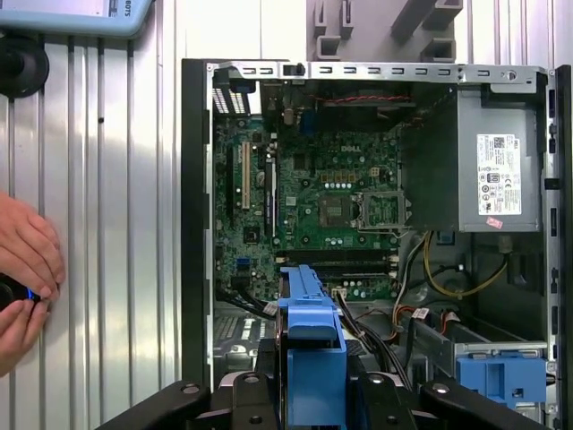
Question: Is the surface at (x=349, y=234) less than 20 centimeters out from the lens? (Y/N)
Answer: N

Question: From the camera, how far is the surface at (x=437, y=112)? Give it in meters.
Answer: 0.381 meters

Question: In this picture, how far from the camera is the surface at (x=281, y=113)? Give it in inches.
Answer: 17.8 inches

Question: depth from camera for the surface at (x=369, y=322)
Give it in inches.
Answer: 19.0 inches

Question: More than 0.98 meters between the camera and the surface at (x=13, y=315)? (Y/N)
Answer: N

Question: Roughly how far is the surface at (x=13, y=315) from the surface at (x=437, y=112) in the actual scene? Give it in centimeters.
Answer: 54.4 centimeters

